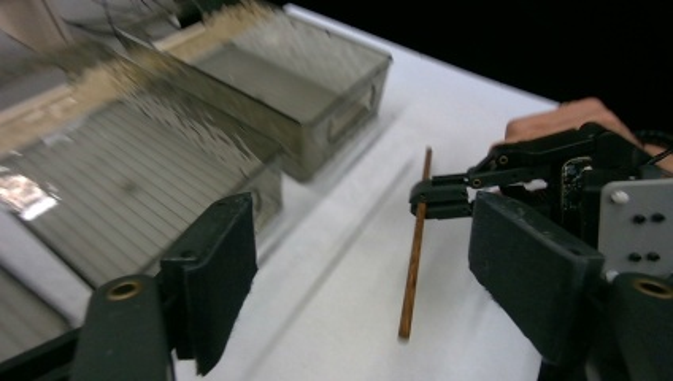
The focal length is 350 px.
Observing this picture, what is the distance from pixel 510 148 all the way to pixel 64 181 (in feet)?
1.247

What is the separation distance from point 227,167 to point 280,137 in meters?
0.074

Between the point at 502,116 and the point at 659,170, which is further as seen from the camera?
the point at 502,116

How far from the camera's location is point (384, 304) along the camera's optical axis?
0.274 meters

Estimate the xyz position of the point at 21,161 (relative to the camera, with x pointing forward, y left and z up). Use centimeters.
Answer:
(33.1, 30.5, 2.9)

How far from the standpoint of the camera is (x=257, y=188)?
10.33 inches

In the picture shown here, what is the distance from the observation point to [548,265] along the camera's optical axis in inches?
2.81

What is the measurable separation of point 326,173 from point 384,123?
11.1 cm

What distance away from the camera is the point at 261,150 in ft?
0.946

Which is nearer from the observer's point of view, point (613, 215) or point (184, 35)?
point (613, 215)

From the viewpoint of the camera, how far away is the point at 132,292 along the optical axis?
64mm

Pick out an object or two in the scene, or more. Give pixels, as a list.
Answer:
- chopstick (413,262)

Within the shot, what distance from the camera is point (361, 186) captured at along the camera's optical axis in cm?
34.9

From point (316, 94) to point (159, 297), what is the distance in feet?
1.313

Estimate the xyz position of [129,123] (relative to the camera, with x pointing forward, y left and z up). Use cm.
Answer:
(37.9, 22.9, 7.5)

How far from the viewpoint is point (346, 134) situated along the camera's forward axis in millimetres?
364

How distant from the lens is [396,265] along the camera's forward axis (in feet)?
0.972

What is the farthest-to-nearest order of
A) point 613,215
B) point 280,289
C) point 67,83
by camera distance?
point 67,83
point 280,289
point 613,215
